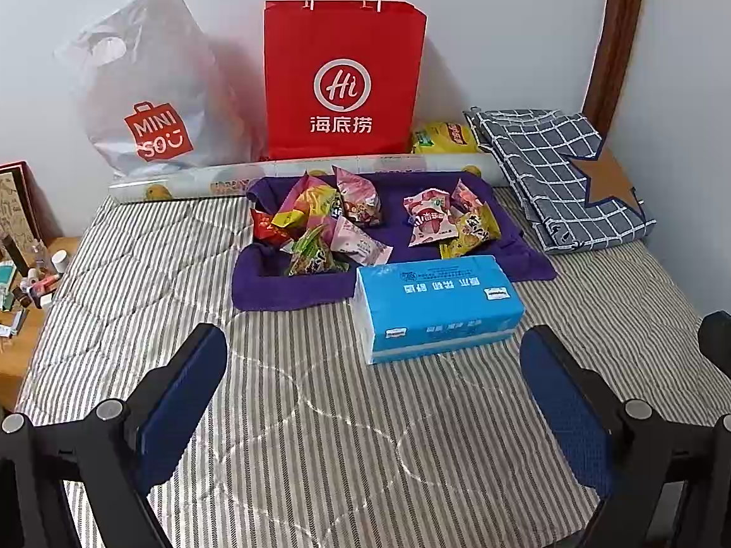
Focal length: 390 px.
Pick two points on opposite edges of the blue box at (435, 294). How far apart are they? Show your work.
Real span ≈ 9.4 cm
Edge pixels: (430, 260), (444, 351)
Span in pixels = √((444 − 430)² + (351 − 260)²) = 92 px
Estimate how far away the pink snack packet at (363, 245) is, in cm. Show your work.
Real span ≈ 7.6 cm
Edge pixels: (335, 231), (388, 258)
Span in pixels = √((388 − 335)² + (258 − 231)²) = 59 px
Distance = focal length × real span ÷ span in pixels = 390 × 7.6 ÷ 59 = 50.2 cm
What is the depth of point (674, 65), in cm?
53.1
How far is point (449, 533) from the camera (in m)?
0.229
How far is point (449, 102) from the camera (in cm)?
72.4
